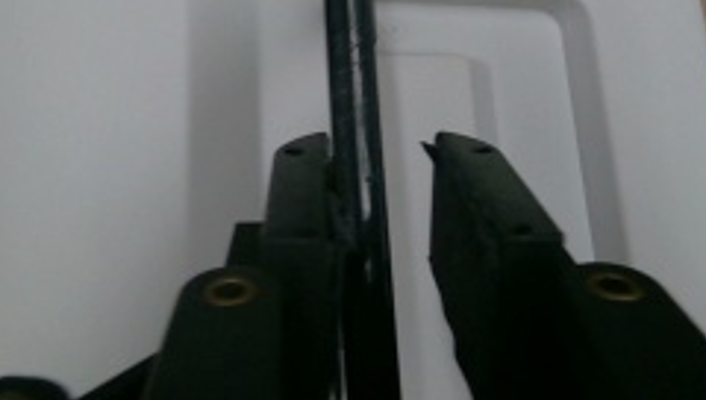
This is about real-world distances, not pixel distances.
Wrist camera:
Euclidean the spot at (301, 248)–the spot at (222, 322) ... 15 mm
lens-to-spot at (222, 322) distance ... 66 mm
the spot at (301, 248) z distance from camera ... 76 mm
the spot at (507, 277) camera range ... 76 mm
lens-to-spot at (642, 298) distance ... 70 mm
Euclidean distance the spot at (507, 277) to the spot at (642, 298) ... 14 mm
